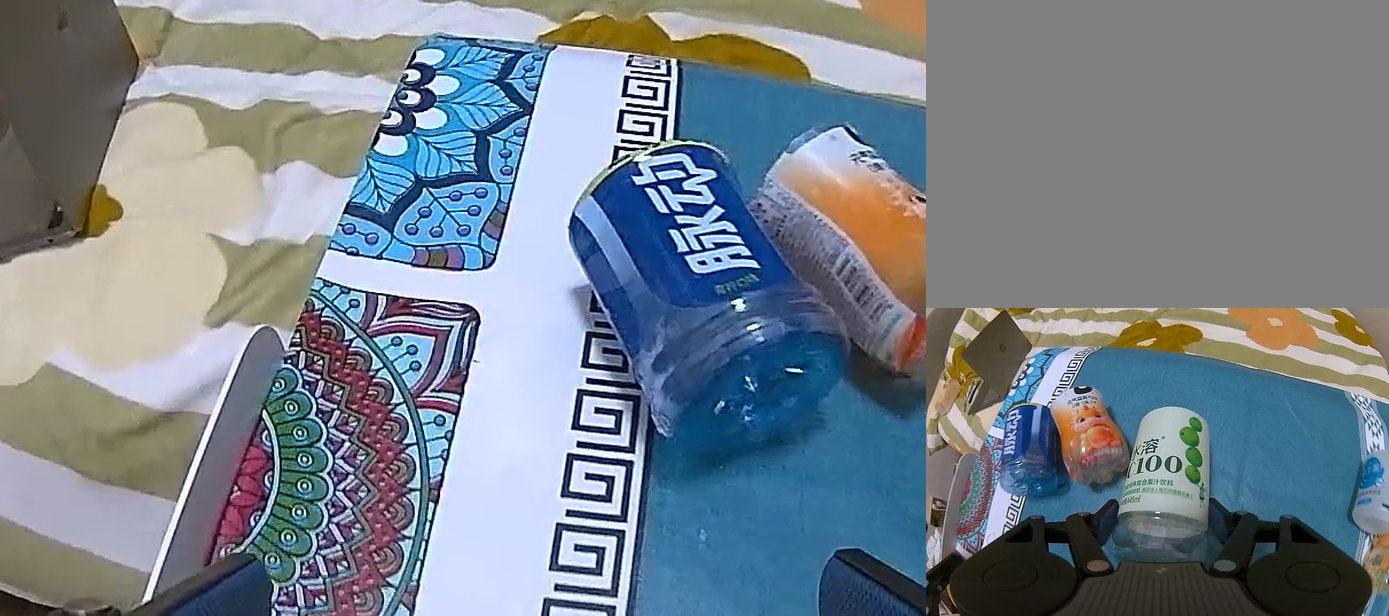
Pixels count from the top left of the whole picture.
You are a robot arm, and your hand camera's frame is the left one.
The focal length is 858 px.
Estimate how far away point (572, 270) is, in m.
0.321
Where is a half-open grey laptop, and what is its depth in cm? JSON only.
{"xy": [25, 98], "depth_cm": 49.8}
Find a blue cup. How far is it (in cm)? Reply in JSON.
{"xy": [700, 292], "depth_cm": 24.2}
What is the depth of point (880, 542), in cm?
26.1
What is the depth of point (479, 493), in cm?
27.1
